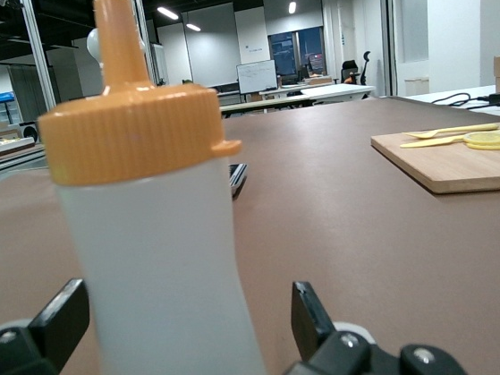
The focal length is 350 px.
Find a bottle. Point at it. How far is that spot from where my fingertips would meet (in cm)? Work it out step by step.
Where the fingertips would meet: at (193, 287), depth ~ 16.4 cm
Bottle: at (156, 241), depth ~ 9.4 cm
Ahead = object depth - fingertip depth = 9.4 - 16.4 = -7.0 cm
Right of the fingertips ~ -0.5 cm
Down from the fingertips ~ -3.8 cm
Straight-line distance = sqrt(ahead**2 + right**2 + down**2) = sqrt((-7.0)**2 + (-0.5)**2 + (-3.8)**2) = 8.0 cm
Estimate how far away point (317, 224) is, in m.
0.374
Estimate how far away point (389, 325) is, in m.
0.213
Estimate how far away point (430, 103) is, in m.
1.193
